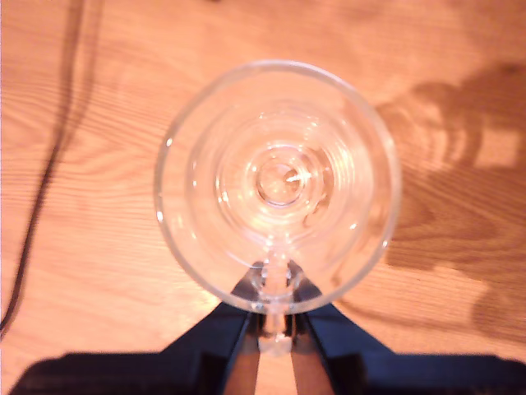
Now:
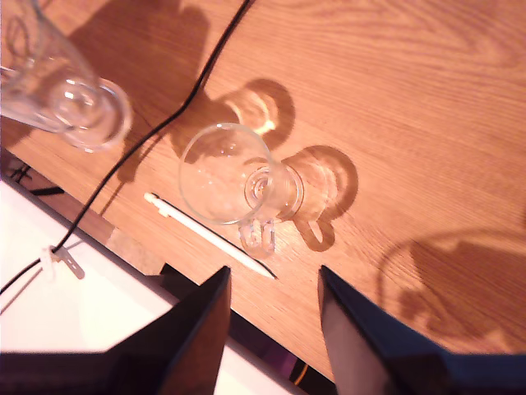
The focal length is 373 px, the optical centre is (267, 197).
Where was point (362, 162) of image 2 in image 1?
hidden
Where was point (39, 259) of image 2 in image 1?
out of view
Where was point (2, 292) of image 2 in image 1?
out of view
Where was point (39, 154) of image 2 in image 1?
out of view
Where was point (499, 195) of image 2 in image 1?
hidden
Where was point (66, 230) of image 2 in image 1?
out of view
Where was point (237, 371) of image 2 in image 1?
out of view
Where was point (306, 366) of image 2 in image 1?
out of view
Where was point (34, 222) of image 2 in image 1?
out of view
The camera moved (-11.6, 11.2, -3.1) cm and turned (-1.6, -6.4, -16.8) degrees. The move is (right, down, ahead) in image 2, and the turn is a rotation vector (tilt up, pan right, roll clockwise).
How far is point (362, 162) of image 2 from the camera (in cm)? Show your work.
Match in image 1: hidden, so can't triangulate
Depth ≈ 31.4 cm
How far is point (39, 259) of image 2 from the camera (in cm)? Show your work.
Match in image 1: out of view, so can't triangulate
Depth ≈ 38.9 cm
